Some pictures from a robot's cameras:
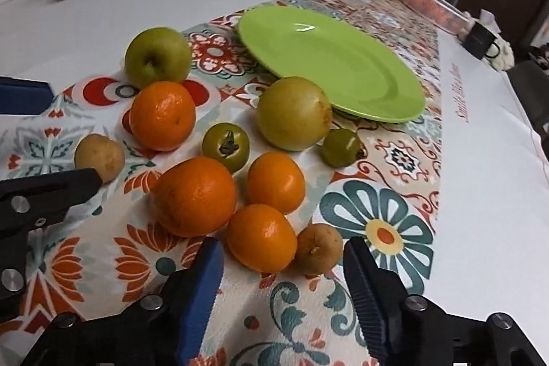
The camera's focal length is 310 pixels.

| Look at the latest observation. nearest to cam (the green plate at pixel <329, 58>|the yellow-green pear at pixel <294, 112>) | the yellow-green pear |
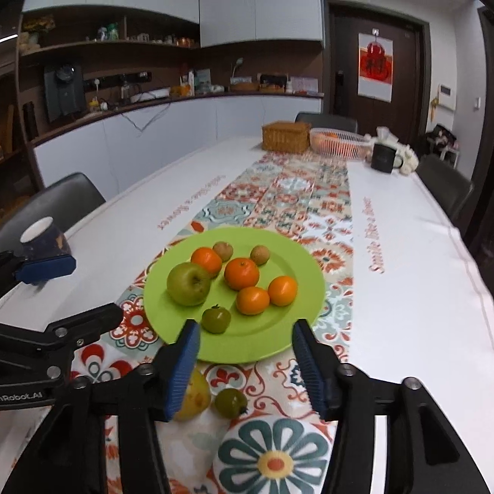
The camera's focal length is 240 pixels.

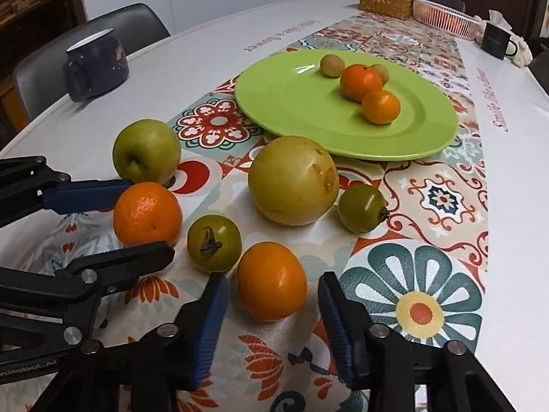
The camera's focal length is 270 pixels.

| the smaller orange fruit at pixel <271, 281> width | 3 centimeters |
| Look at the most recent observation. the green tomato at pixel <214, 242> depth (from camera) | 13 centimeters |
